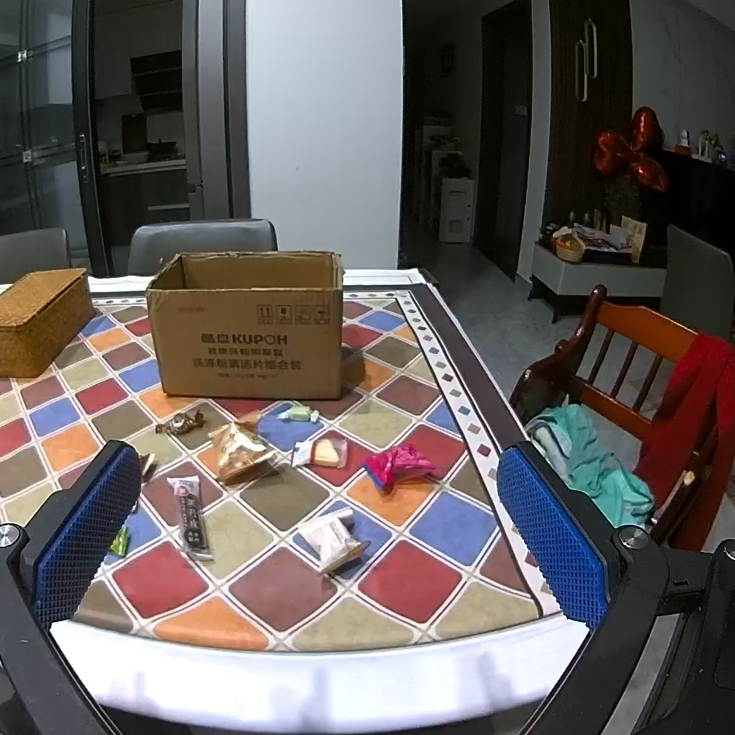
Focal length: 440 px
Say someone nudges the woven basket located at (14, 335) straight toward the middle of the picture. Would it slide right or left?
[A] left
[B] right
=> B
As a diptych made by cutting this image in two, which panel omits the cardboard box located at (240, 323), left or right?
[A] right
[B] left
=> A
